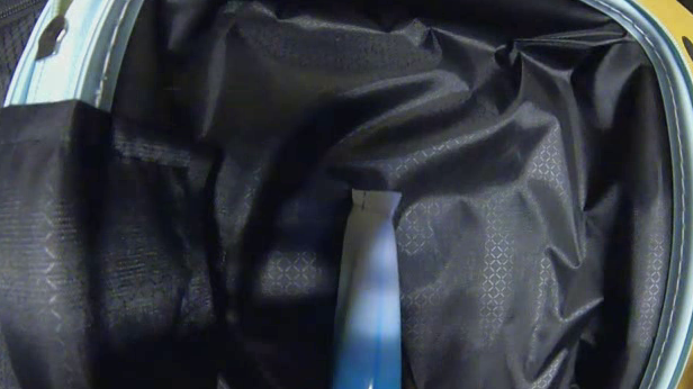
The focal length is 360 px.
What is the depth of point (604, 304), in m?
0.158
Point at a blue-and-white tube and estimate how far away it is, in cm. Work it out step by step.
Pixel: (367, 345)
Edge pixels: (335, 335), (402, 340)
Size in the image = √((402 - 335)² + (340 - 335)²) = 67 px
Physical size ≈ 2.3 cm
Distance from the camera = focal length · physical size / size in the image = 360 · 2.3 / 67 = 12.4 cm
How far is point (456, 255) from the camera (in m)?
0.148
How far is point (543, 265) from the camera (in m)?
0.159
